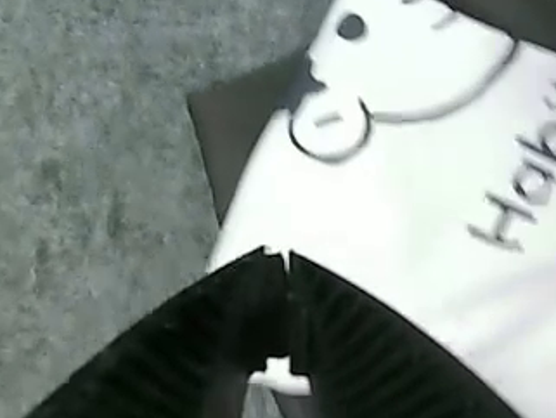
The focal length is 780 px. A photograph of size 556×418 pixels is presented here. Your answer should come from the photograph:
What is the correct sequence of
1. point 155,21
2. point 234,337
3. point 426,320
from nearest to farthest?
point 234,337, point 426,320, point 155,21

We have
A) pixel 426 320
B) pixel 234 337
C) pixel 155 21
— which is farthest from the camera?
pixel 155 21

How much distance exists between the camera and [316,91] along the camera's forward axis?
0.255 meters

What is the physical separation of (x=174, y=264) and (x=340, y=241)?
70 millimetres

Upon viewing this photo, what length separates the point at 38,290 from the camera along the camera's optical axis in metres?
0.287

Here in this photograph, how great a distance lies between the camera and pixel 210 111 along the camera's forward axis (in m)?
0.277

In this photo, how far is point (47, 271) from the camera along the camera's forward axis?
287mm

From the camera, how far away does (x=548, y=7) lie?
28.0cm

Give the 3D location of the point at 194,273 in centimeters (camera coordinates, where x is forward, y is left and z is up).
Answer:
(29.0, 3.0, -2.3)

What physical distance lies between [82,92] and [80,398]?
20.2 cm

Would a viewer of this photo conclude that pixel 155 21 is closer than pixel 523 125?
No

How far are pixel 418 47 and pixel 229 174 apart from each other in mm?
79

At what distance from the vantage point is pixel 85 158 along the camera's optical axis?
28.6 centimetres

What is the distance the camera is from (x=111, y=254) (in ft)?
0.944

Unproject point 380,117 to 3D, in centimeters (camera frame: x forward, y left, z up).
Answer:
(25.1, -3.3, 3.0)

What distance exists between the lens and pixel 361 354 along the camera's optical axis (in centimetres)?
11.0

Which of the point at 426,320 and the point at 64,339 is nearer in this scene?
the point at 426,320

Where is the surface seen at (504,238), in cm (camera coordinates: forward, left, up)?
(25.0, -7.3, -1.0)

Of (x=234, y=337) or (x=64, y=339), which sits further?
(x=64, y=339)

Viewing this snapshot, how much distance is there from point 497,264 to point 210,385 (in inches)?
6.54

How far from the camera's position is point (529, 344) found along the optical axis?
0.250m

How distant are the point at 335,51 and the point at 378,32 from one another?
0.015m
